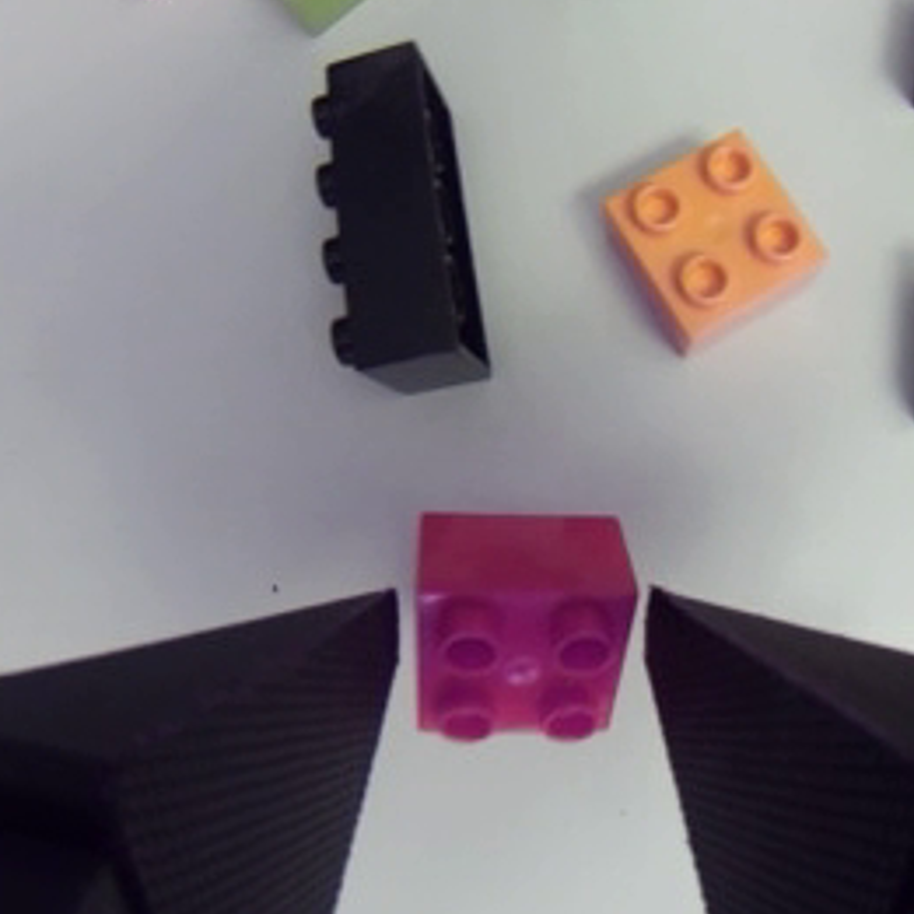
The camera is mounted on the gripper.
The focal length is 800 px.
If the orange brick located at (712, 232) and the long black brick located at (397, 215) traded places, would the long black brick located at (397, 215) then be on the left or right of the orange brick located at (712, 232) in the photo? right
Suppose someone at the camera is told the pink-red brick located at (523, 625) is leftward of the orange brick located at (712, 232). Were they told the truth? yes
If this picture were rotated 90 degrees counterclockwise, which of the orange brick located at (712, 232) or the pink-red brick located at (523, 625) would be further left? the orange brick
